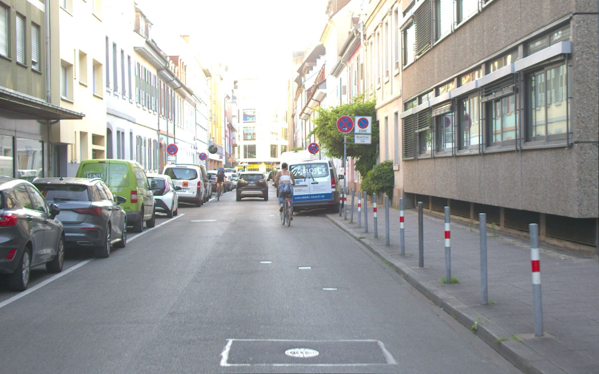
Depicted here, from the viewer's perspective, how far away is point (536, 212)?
1921cm

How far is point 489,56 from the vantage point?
2331 cm

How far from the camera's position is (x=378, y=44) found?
49588 millimetres

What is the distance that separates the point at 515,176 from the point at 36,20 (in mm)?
15847

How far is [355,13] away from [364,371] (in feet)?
215

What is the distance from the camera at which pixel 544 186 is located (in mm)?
18543

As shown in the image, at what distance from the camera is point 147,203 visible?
26230 millimetres

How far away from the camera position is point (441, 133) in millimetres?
29683

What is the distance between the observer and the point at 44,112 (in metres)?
27.9

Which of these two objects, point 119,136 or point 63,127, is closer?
point 63,127

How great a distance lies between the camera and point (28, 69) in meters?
29.5

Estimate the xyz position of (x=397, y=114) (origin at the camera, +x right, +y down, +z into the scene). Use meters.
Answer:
(3.91, -2.66, 41.70)

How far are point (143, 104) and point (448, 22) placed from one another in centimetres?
2801

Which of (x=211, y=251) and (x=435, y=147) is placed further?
(x=435, y=147)

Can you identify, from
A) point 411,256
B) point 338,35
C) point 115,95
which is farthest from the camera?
point 338,35

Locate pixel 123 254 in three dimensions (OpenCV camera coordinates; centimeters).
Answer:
(-326, 133, 1998)

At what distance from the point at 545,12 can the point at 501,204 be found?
499 centimetres

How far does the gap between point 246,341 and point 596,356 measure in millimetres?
3165

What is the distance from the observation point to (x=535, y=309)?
1122 cm

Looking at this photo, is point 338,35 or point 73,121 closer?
point 73,121

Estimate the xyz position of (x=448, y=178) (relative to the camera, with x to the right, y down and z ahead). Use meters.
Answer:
(4.12, -0.14, 29.26)

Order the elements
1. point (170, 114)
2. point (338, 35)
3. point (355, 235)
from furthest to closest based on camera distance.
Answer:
point (338, 35)
point (170, 114)
point (355, 235)

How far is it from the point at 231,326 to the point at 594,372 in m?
4.10
